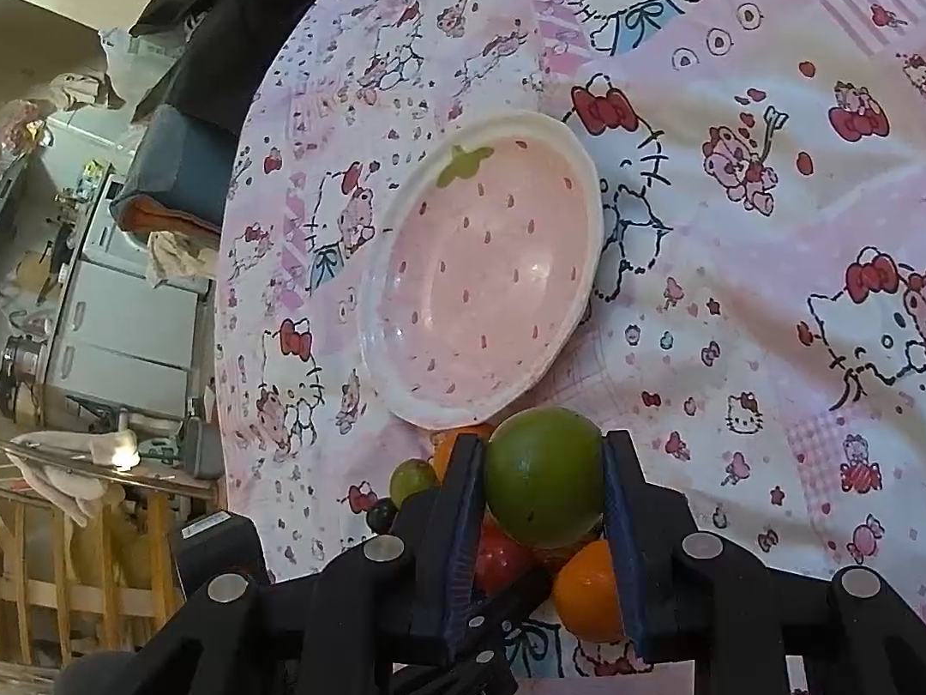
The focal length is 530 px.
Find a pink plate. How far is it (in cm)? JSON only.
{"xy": [480, 272], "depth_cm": 33.4}
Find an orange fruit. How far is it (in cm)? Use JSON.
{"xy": [586, 585], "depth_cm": 18.5}
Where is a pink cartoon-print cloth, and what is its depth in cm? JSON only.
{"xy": [890, 39], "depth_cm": 17.4}
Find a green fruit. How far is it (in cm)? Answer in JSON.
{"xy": [543, 469], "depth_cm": 10.9}
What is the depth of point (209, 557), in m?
0.116
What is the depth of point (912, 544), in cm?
13.5
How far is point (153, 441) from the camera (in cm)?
192.7
